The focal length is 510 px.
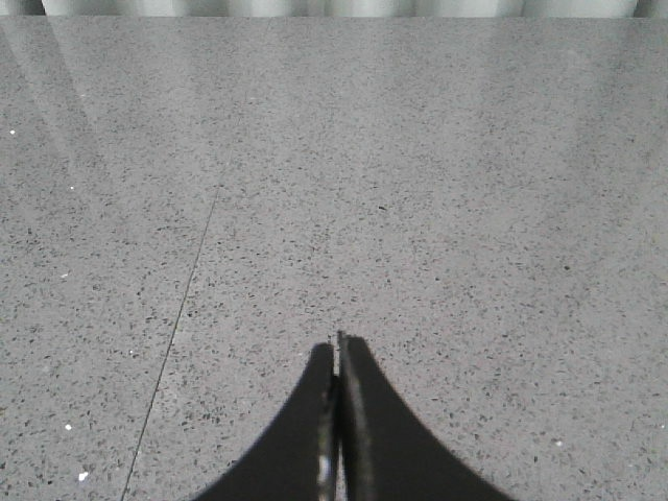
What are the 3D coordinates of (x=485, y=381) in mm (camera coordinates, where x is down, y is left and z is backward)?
(75, -81, -270)

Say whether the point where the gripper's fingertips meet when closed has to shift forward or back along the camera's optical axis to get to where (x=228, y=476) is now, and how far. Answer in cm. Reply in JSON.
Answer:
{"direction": "back", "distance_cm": 5.0}

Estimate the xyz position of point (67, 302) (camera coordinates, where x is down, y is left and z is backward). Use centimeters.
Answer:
(3.8, 15.7, -31.0)

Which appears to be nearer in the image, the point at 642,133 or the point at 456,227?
the point at 456,227

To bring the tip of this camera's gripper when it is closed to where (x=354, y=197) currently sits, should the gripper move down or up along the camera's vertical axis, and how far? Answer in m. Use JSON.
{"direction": "up", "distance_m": 0.062}

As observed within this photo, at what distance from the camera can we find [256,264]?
0.332m

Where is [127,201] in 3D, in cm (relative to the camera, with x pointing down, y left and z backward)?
(-2.7, 14.9, -37.8)

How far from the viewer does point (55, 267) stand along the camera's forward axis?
13.02 inches

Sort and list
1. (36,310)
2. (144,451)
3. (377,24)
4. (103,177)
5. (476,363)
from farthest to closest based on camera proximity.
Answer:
(377,24)
(103,177)
(36,310)
(476,363)
(144,451)

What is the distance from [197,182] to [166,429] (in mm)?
200

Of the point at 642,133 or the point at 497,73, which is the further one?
the point at 497,73

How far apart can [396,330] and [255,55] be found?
383 millimetres

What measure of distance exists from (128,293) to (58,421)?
0.082 m

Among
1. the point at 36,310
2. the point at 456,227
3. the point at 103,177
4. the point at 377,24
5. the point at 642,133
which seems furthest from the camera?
the point at 377,24

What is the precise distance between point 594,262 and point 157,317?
0.273 m

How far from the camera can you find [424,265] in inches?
13.01

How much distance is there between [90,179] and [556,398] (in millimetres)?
353

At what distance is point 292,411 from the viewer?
0.084m

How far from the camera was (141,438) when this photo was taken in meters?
0.248

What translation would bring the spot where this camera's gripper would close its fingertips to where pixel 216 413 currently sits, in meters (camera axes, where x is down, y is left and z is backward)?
(0.055, 0.060, -0.141)

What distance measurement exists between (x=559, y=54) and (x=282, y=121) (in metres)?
0.317

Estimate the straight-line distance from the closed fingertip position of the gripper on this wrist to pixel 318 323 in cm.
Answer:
18.2

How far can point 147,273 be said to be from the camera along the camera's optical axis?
0.326 meters

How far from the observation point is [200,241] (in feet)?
1.140

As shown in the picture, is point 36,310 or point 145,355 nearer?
point 145,355

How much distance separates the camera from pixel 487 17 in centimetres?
63.1

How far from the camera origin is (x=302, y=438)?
0.075m
